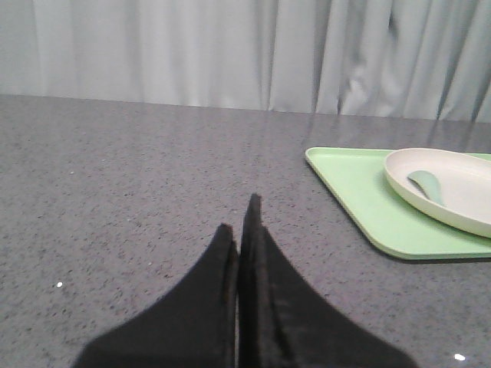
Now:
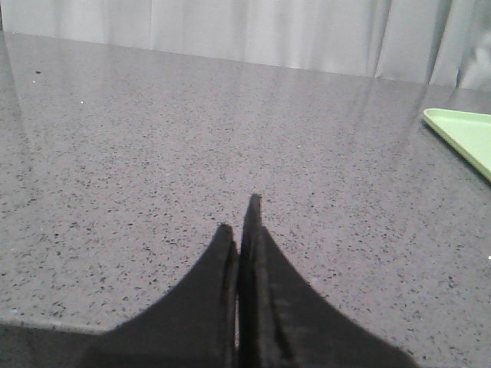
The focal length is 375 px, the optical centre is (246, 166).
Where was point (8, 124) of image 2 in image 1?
out of view
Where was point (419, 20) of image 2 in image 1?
[300, 58]
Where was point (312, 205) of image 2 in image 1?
hidden
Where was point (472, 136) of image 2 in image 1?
[344, 170]
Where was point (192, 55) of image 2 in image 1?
[89, 99]
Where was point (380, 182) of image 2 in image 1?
hidden
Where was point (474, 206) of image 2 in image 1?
[338, 250]
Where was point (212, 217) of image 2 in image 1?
[108, 307]
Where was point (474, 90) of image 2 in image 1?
[353, 116]
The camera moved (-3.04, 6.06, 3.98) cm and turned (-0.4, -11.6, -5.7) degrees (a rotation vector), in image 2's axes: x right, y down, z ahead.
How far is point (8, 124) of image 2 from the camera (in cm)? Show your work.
Same point in image 1: out of view, so can't triangulate
Depth ≈ 36.3 cm
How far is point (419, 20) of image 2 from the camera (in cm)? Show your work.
Same point in image 1: (300, 58)
Lens distortion: small
Without the rotation = (300, 58) rotated by (0.4, 11.6, 5.7) degrees = (393, 59)
Shift in y = 59 - 20 = 39 px
Pixels from centre = 59 - 166 = -107 px
Depth = (focal length × move down - pixels from centre × move ahead) / shift = (375 × 6.06 - (-107) × 3.98) / 39 = (2272.5 - (-425.86)) / 39 = 2698.36 / 39 = 69.2 cm
